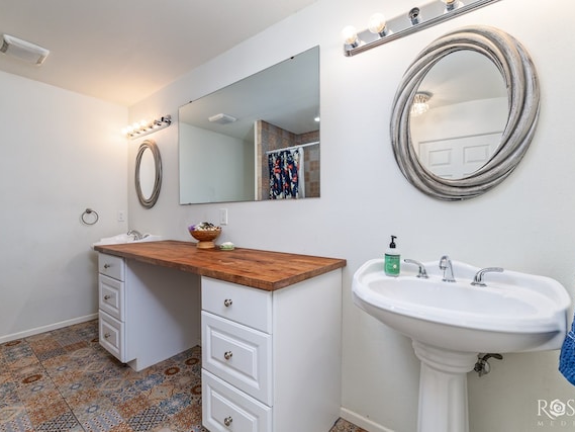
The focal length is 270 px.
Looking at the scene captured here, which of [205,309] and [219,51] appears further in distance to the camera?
[219,51]

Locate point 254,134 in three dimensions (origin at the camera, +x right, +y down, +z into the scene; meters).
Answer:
(-0.24, -0.57, 1.88)

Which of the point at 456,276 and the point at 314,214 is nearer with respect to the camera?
the point at 456,276

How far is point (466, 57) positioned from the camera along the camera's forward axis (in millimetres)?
1148

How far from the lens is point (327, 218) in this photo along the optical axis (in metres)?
1.51

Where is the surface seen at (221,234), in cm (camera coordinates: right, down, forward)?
(-51, 14, 207)

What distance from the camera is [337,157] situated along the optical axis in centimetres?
148

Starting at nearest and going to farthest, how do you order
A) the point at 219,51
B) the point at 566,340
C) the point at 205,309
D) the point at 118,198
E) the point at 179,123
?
1. the point at 566,340
2. the point at 205,309
3. the point at 219,51
4. the point at 179,123
5. the point at 118,198

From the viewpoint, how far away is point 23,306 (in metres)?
2.35

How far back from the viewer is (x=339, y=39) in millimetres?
1470

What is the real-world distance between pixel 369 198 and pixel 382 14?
2.91 feet

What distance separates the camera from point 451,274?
111cm

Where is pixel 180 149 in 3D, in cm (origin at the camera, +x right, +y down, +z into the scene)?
(-96, -60, 240)

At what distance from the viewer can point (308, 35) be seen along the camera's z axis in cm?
158

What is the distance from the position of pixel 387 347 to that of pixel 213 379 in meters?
0.84

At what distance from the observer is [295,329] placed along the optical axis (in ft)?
3.76

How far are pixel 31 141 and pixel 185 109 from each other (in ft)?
4.72

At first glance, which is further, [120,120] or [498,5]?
[120,120]

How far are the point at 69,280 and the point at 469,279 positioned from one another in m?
3.29

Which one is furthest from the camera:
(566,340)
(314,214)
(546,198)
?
(314,214)

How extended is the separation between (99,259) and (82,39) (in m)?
1.58

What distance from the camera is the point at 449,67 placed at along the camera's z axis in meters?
1.18

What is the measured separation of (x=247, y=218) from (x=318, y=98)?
0.90m
